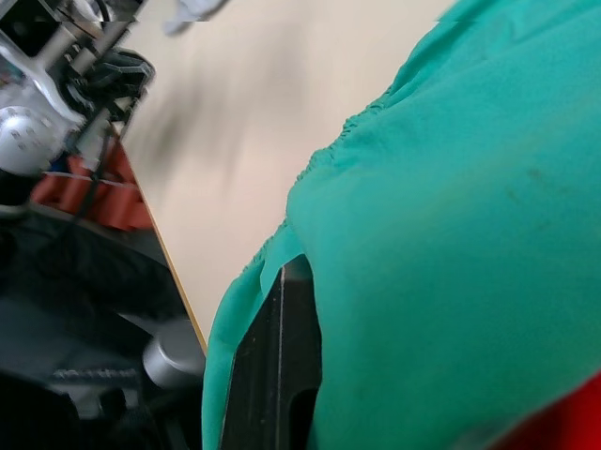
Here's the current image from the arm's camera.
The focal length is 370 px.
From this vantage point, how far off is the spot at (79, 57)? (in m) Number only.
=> 0.272
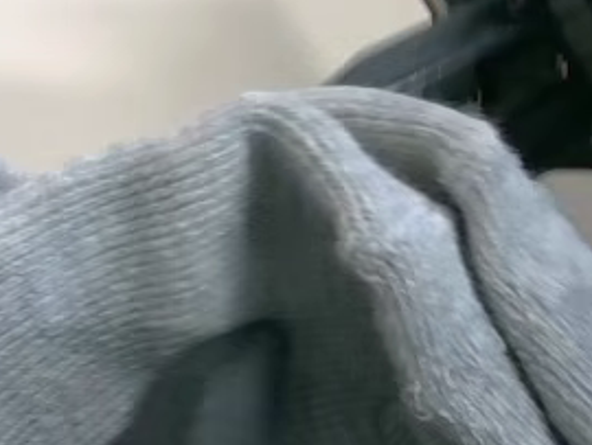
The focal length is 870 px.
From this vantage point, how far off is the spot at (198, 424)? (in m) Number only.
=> 0.073
